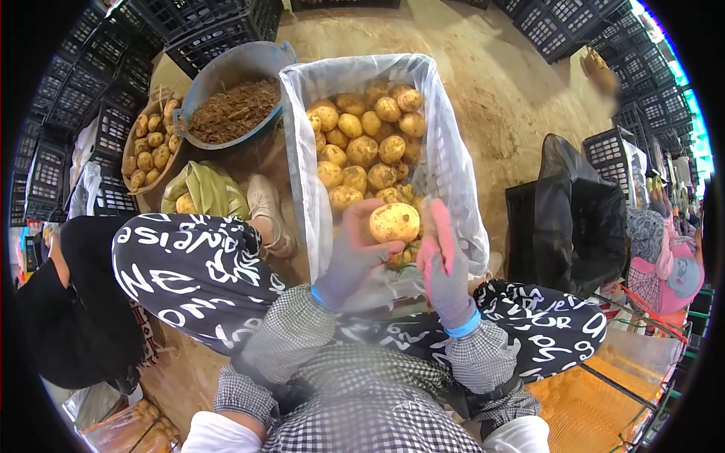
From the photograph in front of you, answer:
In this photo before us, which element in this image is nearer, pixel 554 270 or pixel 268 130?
pixel 554 270

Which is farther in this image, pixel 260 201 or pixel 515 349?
pixel 260 201

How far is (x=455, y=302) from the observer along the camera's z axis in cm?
29.4

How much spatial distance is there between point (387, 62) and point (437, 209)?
1.196 feet

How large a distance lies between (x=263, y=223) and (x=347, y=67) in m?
0.42

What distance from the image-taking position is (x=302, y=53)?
0.74 meters

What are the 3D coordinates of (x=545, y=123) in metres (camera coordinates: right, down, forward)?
(0.857, -0.519, 0.783)

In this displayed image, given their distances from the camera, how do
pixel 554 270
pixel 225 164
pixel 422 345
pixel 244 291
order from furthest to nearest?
pixel 225 164 > pixel 554 270 > pixel 422 345 > pixel 244 291

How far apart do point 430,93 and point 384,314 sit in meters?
0.51

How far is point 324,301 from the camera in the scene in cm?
30.6

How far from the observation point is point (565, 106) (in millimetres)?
836

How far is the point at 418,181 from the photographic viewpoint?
643 mm

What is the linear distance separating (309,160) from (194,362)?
981 millimetres

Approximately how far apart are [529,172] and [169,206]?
1270mm

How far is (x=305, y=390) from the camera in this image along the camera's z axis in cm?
27.8

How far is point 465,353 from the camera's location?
0.27 metres

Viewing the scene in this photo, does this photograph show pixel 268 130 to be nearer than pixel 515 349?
No

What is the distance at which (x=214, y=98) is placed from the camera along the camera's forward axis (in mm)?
575

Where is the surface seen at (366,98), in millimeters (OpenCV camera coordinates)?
(-1, -333, 518)

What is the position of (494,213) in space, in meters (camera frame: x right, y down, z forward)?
(0.449, -0.062, 0.730)

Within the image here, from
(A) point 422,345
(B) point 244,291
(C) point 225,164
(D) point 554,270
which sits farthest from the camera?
(C) point 225,164

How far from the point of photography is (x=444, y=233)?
0.945 feet

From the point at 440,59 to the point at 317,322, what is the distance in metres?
1.02
